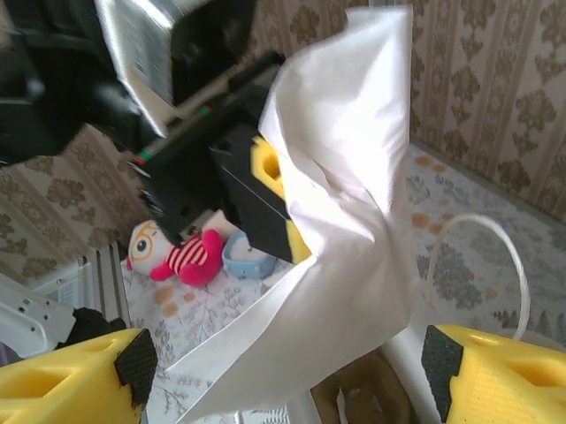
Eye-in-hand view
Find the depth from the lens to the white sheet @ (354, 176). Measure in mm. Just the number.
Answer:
131
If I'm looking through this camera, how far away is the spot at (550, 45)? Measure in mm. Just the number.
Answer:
495
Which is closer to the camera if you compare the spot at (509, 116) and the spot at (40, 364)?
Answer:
spot at (40, 364)
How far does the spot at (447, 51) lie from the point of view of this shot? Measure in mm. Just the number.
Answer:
658
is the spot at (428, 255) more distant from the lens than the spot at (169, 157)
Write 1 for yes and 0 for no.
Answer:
1
